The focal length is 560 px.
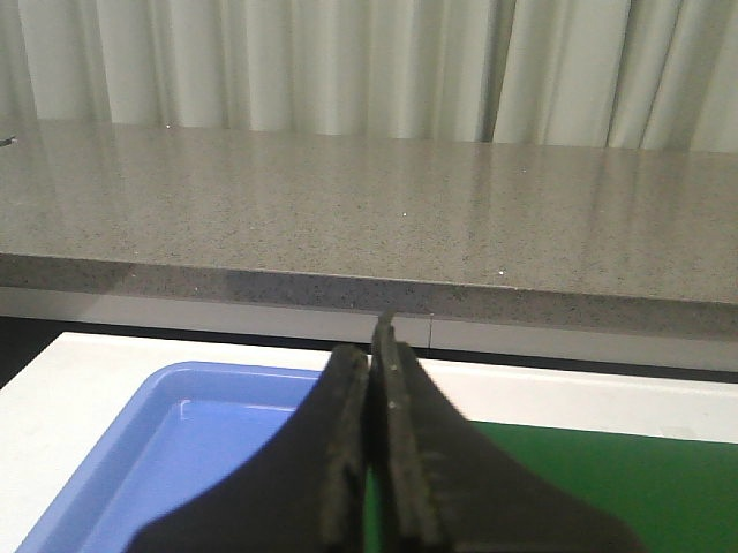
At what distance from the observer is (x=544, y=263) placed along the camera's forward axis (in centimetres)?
62.9

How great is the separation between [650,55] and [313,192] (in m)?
0.682

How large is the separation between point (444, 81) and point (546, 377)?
694 mm

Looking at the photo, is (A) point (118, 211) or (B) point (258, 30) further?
(B) point (258, 30)

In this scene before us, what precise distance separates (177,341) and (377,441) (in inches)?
23.07

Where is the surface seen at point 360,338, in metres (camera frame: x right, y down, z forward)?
(-0.011, 0.098, 0.631)

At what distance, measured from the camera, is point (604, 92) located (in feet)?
3.504

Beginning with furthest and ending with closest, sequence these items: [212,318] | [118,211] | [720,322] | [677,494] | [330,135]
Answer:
[330,135] > [118,211] > [212,318] > [720,322] > [677,494]

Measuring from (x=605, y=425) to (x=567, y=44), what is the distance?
75.8 centimetres

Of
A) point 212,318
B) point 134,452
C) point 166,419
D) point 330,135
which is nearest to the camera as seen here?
point 134,452

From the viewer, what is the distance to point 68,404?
54.1 cm

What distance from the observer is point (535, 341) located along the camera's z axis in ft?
1.989

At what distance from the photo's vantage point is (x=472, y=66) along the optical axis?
3.524ft

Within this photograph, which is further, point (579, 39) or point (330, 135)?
point (330, 135)

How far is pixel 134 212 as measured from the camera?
0.747 m

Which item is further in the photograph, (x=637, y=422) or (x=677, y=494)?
(x=637, y=422)

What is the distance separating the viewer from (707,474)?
39.2 centimetres

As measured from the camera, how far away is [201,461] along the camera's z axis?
47.8cm

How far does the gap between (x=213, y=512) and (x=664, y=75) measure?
1.184 metres

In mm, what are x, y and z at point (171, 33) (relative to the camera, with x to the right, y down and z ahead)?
(-383, -419, 1099)

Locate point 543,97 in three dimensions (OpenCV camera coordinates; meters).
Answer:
(0.337, -0.298, 1.102)

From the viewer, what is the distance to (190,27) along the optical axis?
110.2 centimetres
